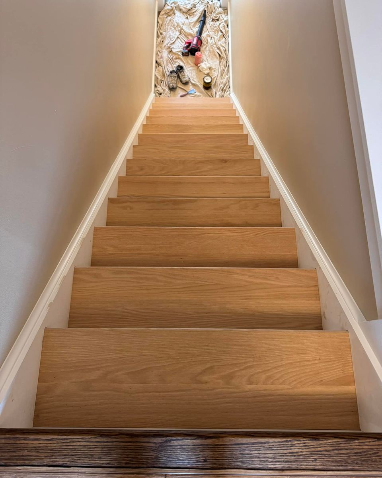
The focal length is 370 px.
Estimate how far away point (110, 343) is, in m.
1.203
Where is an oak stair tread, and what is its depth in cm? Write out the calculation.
Position in the image: (195, 378)
Edges: (40, 378), (353, 381)
Size in the image = sqrt((353 - 40)^2 + (381 - 378)^2) = 313 px
True size ≈ 99.0 cm
Depth = focal length * true size / size in the image = 370 * 99.0 / 313 = 117.0 cm
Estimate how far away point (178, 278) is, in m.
1.419
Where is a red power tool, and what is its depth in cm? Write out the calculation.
Position in the image: (195, 40)
Edges: (187, 55), (205, 10)
Size in the image = sqrt((205 - 187)^2 + (55 - 10)^2) = 48 px
True size ≈ 56.9 cm
Depth = focal length * true size / size in the image = 370 * 56.9 / 48 = 438.6 cm
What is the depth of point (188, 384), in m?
1.149
